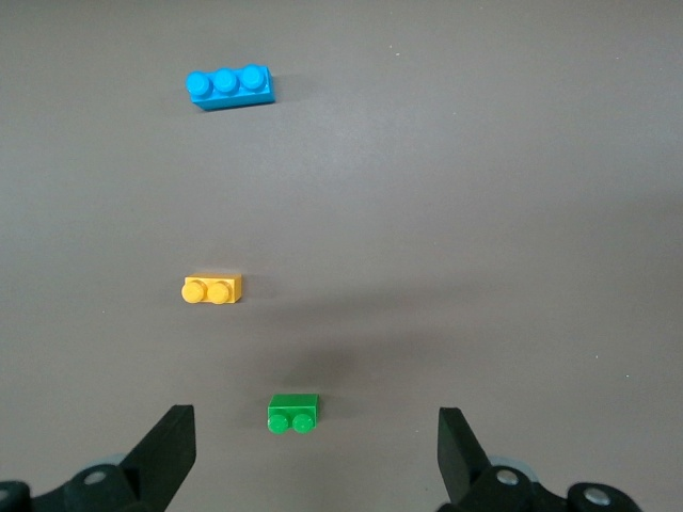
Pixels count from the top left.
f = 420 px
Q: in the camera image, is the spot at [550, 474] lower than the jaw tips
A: yes
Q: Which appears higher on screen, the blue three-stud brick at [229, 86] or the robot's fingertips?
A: the blue three-stud brick at [229, 86]
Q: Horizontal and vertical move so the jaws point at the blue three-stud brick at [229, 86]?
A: left by 12.3 centimetres; up by 23.5 centimetres
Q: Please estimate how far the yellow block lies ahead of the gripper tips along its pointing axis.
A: roughly 34.2 centimetres
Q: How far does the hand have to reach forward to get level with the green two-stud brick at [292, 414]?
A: roughly 35.6 centimetres
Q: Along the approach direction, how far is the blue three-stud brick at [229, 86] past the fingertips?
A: roughly 33.3 centimetres
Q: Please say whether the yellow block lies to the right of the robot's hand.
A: no
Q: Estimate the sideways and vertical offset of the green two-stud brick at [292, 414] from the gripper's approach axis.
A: left by 5.7 centimetres; down by 16.8 centimetres
